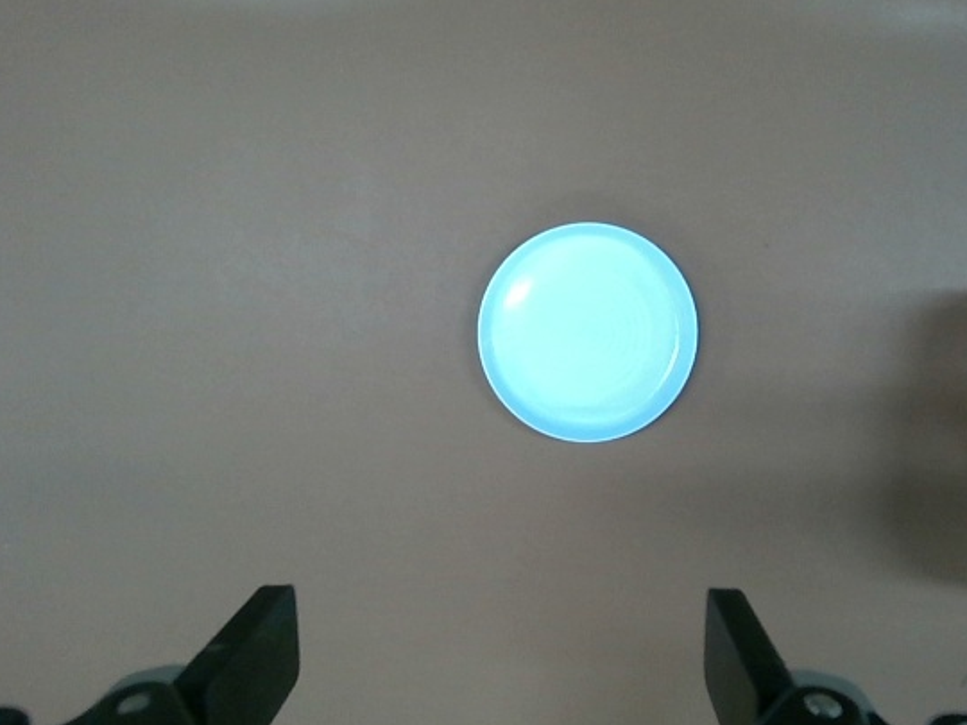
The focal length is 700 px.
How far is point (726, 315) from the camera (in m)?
0.601
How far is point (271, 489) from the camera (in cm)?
62.8
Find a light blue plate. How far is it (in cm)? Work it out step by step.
Location: (588, 321)
Edge pixels: (510, 409), (666, 254)
Size in pixels = √((666 − 510)² + (409 − 254)²) = 220 px
True size ≈ 18.8 cm
Depth = focal length × true size ÷ size in pixels = 700 × 18.8 ÷ 220 = 59.8 cm
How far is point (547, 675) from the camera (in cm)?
62.5
